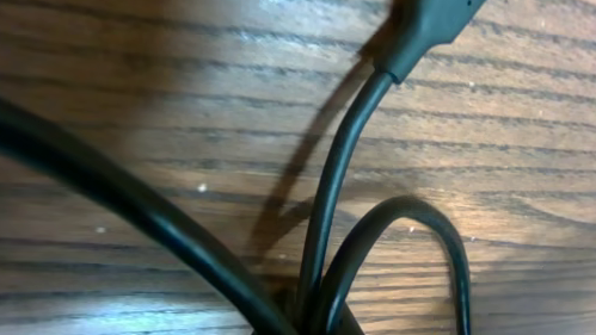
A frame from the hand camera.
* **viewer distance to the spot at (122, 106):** 6.4 cm
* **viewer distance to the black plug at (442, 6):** 6.9 cm
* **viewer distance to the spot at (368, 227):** 8.3 cm
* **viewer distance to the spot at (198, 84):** 6.6 cm
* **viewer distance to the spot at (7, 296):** 7.2 cm
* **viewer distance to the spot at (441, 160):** 9.2 cm
